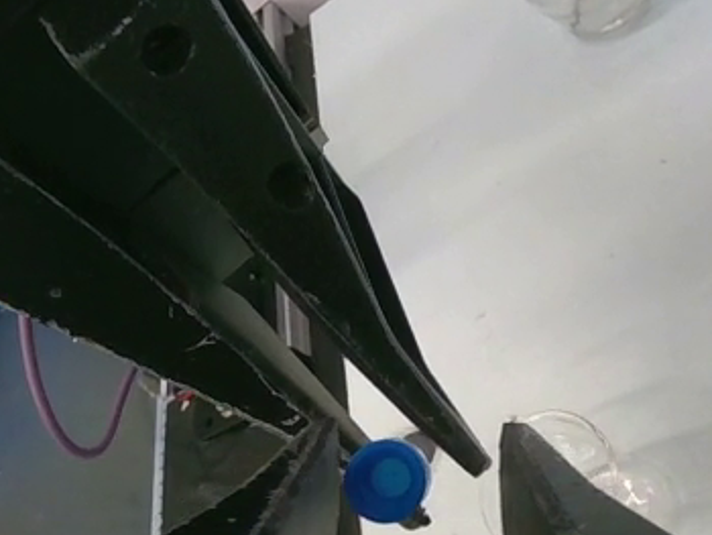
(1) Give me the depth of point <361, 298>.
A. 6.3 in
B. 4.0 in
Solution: A
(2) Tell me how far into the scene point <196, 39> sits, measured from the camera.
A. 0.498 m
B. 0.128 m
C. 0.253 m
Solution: B
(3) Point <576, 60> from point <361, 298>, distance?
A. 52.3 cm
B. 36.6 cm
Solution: B
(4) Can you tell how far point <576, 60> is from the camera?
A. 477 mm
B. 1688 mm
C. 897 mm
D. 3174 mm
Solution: A
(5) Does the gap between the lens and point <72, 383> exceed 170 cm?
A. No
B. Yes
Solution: A
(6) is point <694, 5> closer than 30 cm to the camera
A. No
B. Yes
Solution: A
